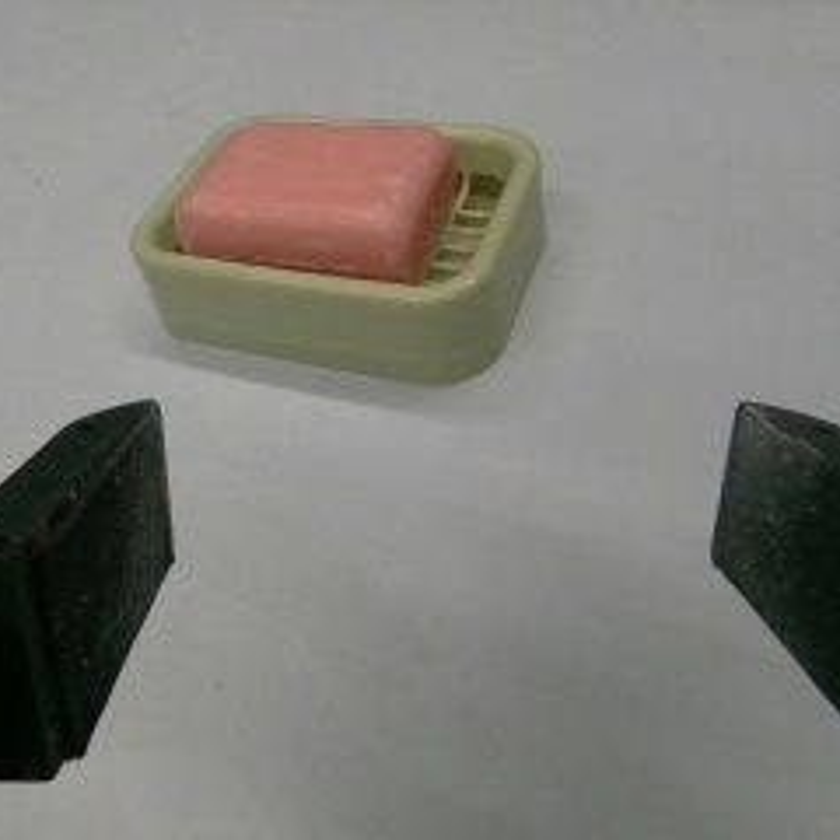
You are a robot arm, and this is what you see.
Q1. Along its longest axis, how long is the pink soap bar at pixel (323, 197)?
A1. about 7.8 centimeters

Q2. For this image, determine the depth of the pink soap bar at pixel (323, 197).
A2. about 22.0 centimeters

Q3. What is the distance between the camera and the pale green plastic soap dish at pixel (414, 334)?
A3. about 21.4 centimeters

